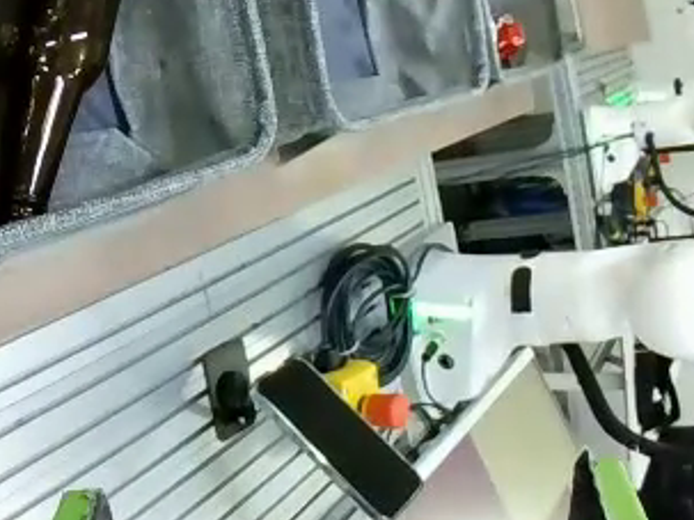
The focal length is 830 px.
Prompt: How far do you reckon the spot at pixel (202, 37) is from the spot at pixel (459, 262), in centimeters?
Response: 66.0 cm

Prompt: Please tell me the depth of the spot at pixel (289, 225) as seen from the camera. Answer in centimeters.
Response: 86.1 cm

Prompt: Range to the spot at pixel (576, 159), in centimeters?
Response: 198.5 cm

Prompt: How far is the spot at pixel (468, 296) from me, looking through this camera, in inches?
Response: 39.5 in

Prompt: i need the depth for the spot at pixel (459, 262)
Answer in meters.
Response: 1.053 m

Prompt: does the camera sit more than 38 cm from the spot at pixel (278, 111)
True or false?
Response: true

